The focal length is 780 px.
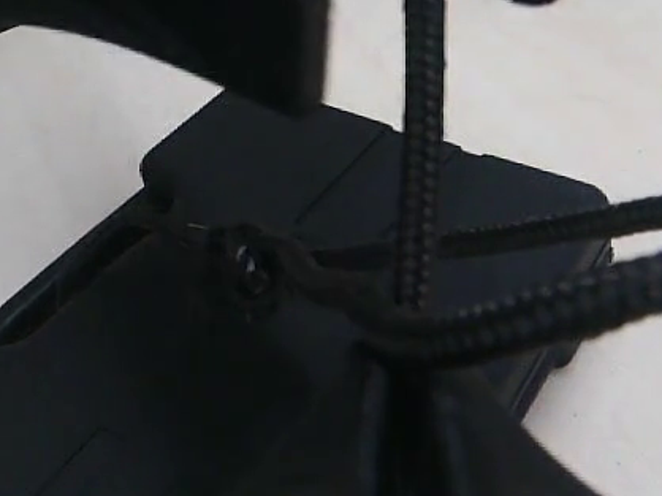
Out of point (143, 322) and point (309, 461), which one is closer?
point (309, 461)

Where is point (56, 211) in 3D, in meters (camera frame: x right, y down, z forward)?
(-0.156, -0.021, 0.457)

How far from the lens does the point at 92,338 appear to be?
31.1 centimetres

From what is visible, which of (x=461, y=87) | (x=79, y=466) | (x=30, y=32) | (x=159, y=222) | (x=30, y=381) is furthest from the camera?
(x=30, y=32)

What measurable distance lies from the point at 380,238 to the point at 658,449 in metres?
0.135

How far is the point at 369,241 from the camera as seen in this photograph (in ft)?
1.033

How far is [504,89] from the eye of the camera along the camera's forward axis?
0.469 m

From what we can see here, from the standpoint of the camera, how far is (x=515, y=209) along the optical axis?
0.321 m

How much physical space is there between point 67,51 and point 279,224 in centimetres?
32.5

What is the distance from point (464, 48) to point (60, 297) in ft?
0.970

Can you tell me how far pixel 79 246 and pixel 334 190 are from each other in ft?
0.416

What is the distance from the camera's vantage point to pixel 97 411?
287mm

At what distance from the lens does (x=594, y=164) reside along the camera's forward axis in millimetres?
412

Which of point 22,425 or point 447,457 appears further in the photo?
point 22,425

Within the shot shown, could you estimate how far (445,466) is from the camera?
0.270 ft

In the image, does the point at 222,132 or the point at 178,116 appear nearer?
the point at 222,132

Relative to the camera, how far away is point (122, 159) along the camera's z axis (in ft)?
1.580

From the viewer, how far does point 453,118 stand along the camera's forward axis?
45.8 cm

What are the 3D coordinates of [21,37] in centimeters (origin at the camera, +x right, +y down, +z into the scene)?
(-23.3, -16.0, 60.4)

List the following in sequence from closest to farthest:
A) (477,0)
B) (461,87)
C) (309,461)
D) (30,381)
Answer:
(309,461)
(30,381)
(461,87)
(477,0)

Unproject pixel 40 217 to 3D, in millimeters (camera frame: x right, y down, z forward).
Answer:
(-164, -17, 456)

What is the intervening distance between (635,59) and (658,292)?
42.2cm

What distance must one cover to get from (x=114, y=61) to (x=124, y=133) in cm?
8.9
